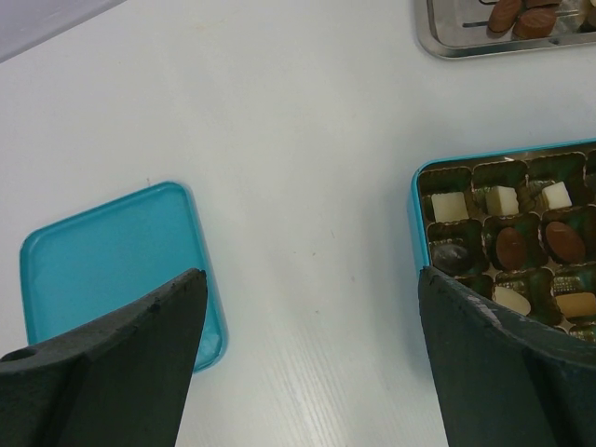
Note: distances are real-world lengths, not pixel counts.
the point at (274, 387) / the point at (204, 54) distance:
14 in.
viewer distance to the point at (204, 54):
18 in.
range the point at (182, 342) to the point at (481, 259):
11 in.
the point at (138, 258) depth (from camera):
16 in.
